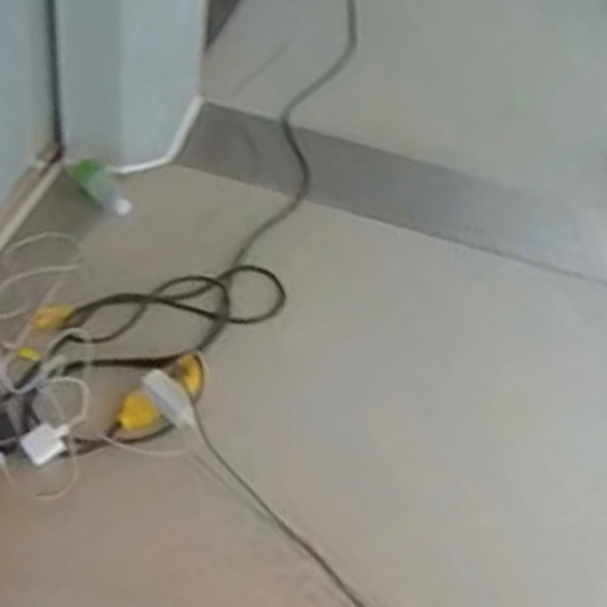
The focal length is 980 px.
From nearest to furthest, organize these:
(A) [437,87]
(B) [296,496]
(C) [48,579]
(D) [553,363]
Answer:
1. (C) [48,579]
2. (B) [296,496]
3. (D) [553,363]
4. (A) [437,87]

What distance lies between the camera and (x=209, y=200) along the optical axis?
6.840ft

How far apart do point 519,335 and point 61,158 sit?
40.68 inches

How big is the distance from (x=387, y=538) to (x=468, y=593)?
6.07 inches

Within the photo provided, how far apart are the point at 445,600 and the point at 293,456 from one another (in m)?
0.344

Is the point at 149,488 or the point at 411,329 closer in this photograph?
the point at 149,488

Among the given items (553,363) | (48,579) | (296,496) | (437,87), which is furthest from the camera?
(437,87)

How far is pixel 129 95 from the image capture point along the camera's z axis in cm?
213.2

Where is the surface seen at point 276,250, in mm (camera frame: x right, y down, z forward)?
(-56, -109, 2003)

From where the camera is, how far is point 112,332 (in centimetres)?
179.3

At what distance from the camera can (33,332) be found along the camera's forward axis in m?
1.755

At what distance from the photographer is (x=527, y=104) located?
2.359 m

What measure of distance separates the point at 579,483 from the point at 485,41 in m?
1.198

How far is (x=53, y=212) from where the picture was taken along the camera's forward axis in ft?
6.772

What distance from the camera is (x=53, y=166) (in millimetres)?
2079

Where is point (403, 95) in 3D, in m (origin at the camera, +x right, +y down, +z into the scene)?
(0.232, -0.484, 2.300)

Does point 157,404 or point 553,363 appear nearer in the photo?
point 157,404

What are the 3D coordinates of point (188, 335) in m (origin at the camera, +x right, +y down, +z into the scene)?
(-0.215, 0.059, 1.812)

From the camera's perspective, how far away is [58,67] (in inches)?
78.38

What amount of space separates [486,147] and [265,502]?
1.077 meters

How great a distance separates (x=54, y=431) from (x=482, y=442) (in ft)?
2.464

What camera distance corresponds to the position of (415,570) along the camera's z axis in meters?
1.584
